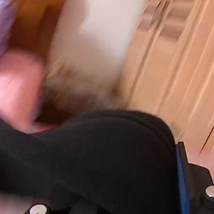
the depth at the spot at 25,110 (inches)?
The depth is 34.2 inches.

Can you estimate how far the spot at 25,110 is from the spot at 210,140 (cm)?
Just about 75.3 centimetres.

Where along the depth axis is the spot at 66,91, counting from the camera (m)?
About 1.415 metres.

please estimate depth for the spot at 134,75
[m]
It's 1.609 metres away.

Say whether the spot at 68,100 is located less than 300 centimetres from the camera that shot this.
yes

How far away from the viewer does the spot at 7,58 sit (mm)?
The spot at 7,58 sits about 1240 millimetres away.

